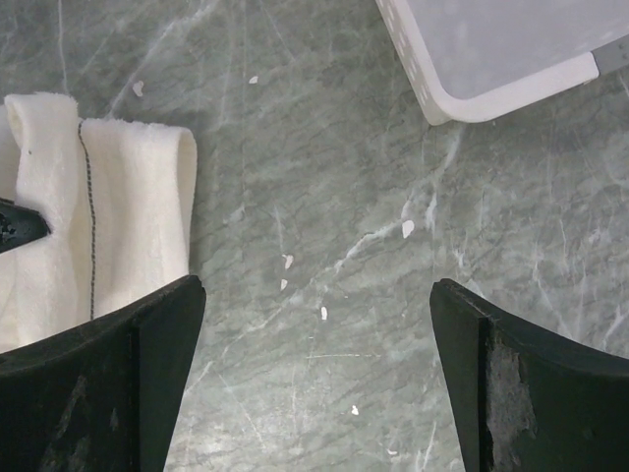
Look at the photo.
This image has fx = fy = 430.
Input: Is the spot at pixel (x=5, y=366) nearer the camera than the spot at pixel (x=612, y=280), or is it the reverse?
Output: The spot at pixel (x=5, y=366).
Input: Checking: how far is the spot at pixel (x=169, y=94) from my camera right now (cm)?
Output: 27.6 cm.
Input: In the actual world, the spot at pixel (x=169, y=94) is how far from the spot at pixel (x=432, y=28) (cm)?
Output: 16.9 cm.
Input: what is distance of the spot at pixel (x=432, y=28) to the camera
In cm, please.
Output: 24.8 cm.
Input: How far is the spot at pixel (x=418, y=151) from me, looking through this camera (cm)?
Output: 25.8 cm.
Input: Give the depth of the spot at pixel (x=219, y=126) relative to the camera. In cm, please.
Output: 27.4 cm.
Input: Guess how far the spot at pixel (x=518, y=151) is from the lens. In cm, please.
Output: 25.0 cm.
